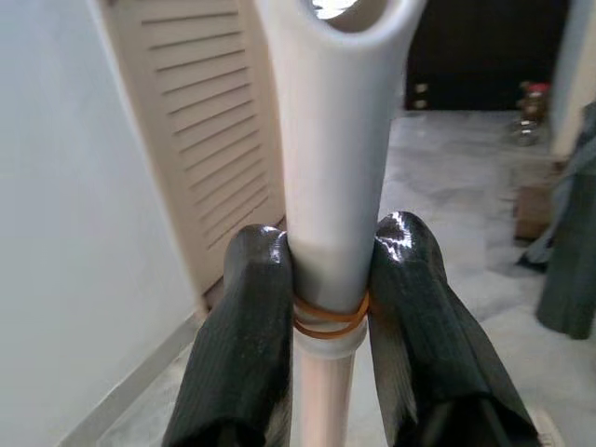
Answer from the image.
> the camera and the surface at <140, 234> less than 20 inches apart?
no
> what is the distance from camera to the surface at <161, 99> minus the distance to the surface at <327, 171>
(in inches) Leave out the unit.
37.2
> Checking: how far is the surface at <104, 367> from my camera right now, in inches? Leave out the unit.
34.9
